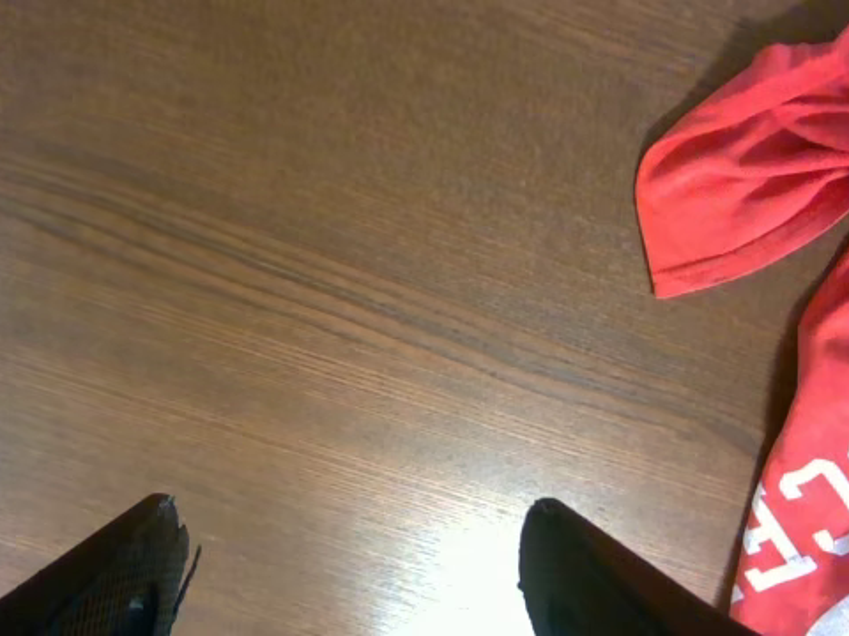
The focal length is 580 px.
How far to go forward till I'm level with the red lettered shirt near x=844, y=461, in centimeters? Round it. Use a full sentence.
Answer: In the pointing direction, the distance still to close between the jaws and the red lettered shirt near x=844, y=461 is 17cm.
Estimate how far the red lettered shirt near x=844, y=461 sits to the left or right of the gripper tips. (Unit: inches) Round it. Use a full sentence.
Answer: The lateral move that lines the hand up with the red lettered shirt near x=844, y=461 is 10in to the right.
